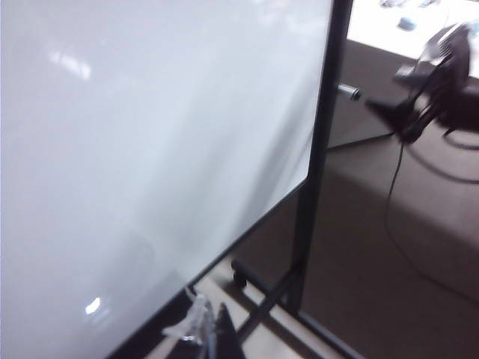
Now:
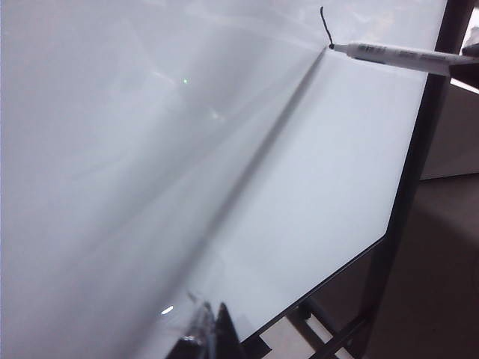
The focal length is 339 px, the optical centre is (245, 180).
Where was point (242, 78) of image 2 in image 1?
out of view
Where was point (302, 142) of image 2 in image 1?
[214, 54]
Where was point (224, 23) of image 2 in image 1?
out of view
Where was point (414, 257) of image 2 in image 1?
[333, 217]
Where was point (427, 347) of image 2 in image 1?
[353, 294]
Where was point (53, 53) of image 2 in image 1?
out of view
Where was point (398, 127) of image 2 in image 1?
[308, 56]
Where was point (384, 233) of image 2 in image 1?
[305, 176]
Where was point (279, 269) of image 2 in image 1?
[206, 210]
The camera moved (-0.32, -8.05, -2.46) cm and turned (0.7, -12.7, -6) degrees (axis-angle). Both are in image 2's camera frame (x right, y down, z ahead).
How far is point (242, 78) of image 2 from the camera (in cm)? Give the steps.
In image 1: out of view, so can't triangulate
Depth by eye ~ 27.7 cm
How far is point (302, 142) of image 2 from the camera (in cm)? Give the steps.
In image 1: (214, 54)
Lens distortion: small
With the camera's turn undone = (214, 54) rotated by (-0.7, 12.7, 6) degrees = (303, 59)
Parallax in y = 59 - 142 = -83 px
Pixels from centre = 59 - 180 = -121 px
Depth = (focal length * move down - pixels from centre * move ahead) / parallax = (339 * (-8.05) - (-121) * (-2.46)) / (-83) = (-2728.95 - 297.66) / (-83) = -3026.61 / (-83) = 36.5 cm
